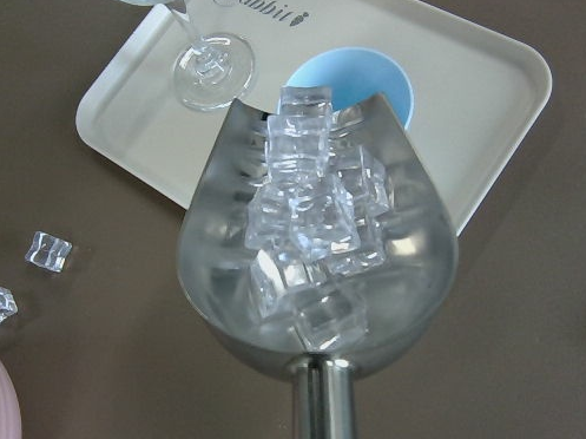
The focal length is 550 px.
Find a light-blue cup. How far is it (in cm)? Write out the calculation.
Location: (369, 79)
Edges: (300, 67), (413, 94)
Size in pixels = √((413 - 300)² + (94 - 67)²) = 116 px
Physical size ≈ 6.7 cm
Distance from the camera = focal length · physical size / size in pixels = 550 · 6.7 / 116 = 31.8 cm
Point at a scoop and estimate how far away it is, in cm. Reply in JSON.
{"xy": [216, 272], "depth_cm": 15.4}
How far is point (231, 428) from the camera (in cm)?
35.2
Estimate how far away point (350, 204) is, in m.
0.15
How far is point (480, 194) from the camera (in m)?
0.35
